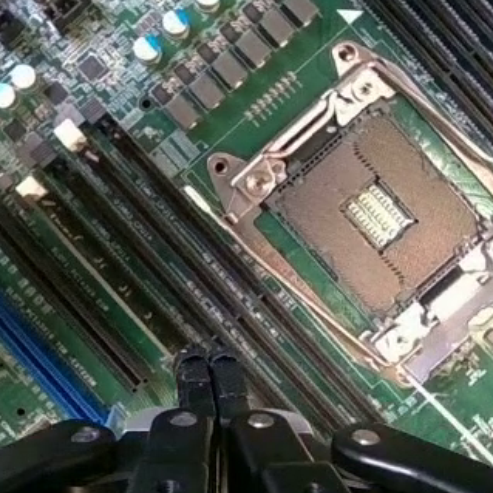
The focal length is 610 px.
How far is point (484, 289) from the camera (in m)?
0.19
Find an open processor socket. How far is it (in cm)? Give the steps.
Location: (388, 218)
Opposite edges: (293, 123), (479, 311)
Size in the image = sqrt((479 - 293)**2 + (311 - 123)**2) = 264 px
Actual size ~ 8.4 cm
Distance = focal length * actual size / size in the image = 610 * 8.4 / 264 = 19.4 cm
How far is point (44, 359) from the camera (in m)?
0.20
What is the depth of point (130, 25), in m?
0.20
